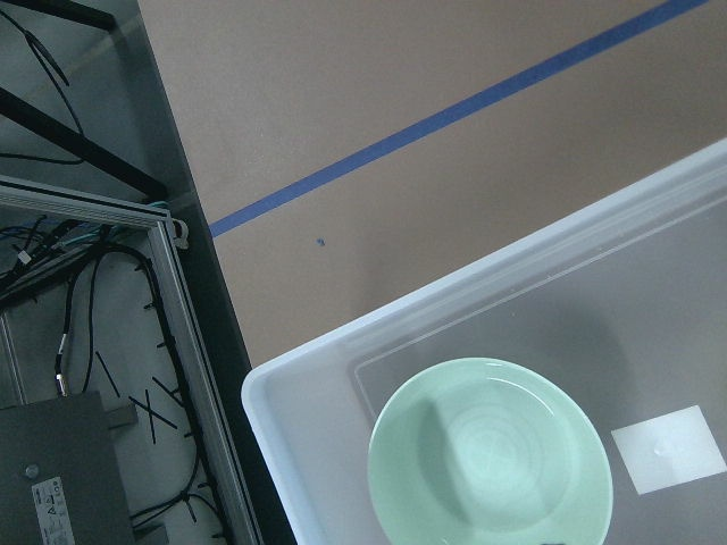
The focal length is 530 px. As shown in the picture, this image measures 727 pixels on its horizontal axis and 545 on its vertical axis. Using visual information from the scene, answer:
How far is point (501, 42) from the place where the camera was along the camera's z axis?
12.28 inches

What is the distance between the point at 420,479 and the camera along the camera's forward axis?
0.31 metres

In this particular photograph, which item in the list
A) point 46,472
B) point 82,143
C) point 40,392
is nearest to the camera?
point 46,472

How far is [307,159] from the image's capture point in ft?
1.16

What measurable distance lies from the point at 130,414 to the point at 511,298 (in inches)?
49.50

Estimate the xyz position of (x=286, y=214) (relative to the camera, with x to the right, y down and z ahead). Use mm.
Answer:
(-52, -42, 358)

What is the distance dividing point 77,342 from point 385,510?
1.33 meters

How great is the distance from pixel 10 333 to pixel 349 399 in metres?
1.50

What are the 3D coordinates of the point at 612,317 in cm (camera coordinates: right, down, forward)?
(13.5, 2.3, 28.7)

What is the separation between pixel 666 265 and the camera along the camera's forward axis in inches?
10.96

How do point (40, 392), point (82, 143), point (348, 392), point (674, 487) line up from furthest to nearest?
1. point (40, 392)
2. point (82, 143)
3. point (348, 392)
4. point (674, 487)

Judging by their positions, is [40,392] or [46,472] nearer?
[46,472]

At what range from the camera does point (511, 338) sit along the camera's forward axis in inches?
11.98

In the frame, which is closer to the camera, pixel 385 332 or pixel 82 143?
pixel 385 332

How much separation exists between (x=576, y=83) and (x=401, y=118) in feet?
0.34

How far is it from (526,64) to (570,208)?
0.09 metres

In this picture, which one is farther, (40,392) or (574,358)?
(40,392)

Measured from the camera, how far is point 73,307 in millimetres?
1389

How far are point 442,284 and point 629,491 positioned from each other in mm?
170

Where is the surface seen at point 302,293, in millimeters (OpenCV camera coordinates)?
(-41, 12, 353)

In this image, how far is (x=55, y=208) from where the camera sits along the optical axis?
1045 mm

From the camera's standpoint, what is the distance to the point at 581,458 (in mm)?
280

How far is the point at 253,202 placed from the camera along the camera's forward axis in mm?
367
